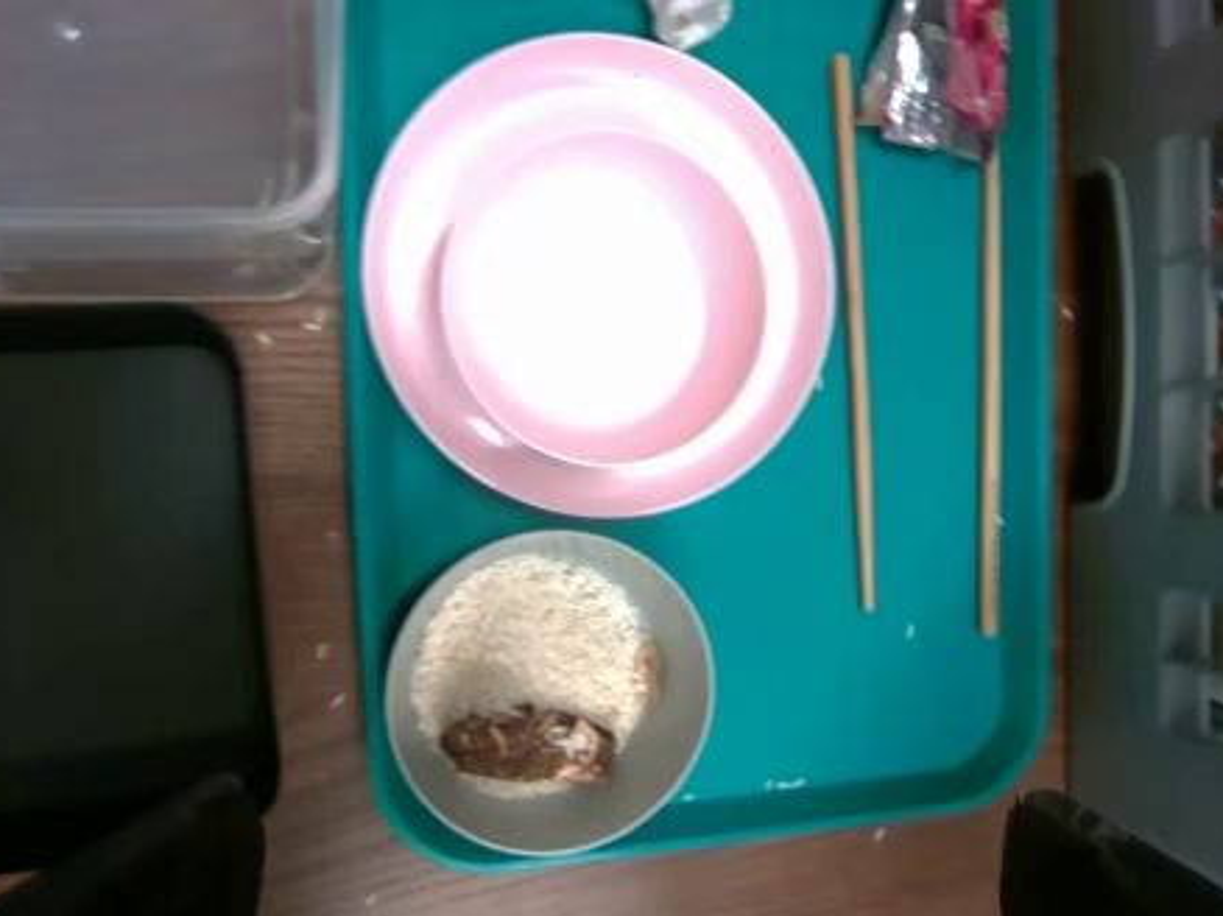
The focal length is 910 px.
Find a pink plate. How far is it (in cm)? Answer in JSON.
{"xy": [568, 85], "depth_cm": 34.8}
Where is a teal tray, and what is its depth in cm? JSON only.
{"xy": [886, 710], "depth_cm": 41.5}
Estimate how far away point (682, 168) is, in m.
0.363
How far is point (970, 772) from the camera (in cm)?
42.4
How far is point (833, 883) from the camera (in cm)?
41.6
